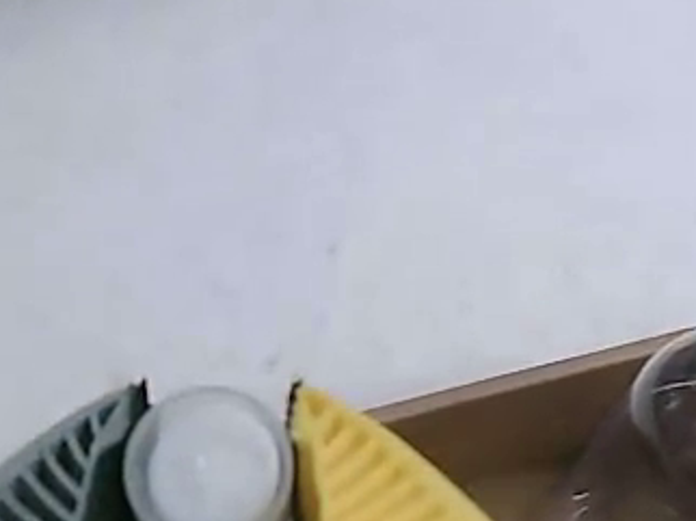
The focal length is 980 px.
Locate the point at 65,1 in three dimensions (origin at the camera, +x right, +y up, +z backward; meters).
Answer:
(-0.098, 0.090, -0.331)

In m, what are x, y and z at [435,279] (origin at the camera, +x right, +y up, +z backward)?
(0.025, -0.006, -0.293)

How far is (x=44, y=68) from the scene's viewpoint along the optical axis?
1.034ft

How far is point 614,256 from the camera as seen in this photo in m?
0.305

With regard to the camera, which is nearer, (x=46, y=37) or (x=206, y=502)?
(x=206, y=502)

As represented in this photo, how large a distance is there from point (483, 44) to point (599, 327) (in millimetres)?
107

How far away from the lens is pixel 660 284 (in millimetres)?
302

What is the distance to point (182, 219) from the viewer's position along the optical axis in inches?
11.52

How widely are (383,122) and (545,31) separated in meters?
0.071

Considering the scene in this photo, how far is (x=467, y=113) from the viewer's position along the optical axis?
12.82 inches

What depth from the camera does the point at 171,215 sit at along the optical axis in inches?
11.54

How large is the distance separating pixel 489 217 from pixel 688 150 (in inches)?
2.79

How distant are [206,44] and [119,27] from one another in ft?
0.101

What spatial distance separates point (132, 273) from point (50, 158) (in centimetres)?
4.9

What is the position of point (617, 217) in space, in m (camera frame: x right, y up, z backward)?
(0.081, 0.013, -0.312)

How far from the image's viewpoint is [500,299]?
0.292 metres

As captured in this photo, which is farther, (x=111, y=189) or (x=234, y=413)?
(x=111, y=189)

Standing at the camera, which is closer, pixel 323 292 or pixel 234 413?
pixel 234 413

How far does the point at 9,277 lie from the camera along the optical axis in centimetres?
27.5

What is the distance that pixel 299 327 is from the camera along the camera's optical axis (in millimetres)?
280

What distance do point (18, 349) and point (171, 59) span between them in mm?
114
